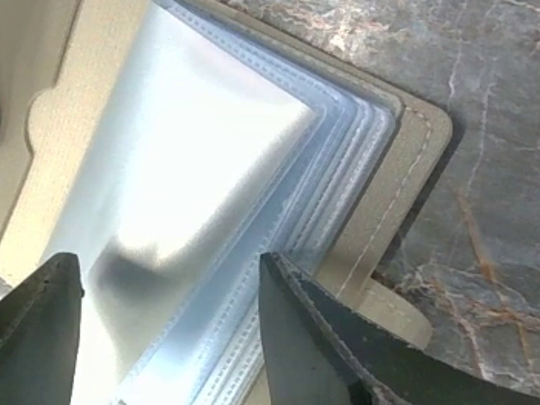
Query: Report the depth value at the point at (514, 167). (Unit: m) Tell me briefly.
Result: The distance between the lens and the point at (514, 167) is 0.148 m.
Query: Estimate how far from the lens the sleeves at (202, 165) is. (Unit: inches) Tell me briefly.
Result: The camera is separated from the sleeves at (202, 165) by 6.1 in.
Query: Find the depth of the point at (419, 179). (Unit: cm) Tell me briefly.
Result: The camera is separated from the point at (419, 179) by 15.5 cm.
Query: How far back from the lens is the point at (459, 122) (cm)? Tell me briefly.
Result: From the lens, the point at (459, 122) is about 15.1 cm away.
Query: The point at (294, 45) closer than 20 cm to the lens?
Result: Yes
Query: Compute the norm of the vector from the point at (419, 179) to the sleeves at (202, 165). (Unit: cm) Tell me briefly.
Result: The Euclidean distance from the point at (419, 179) to the sleeves at (202, 165) measures 4.9 cm.
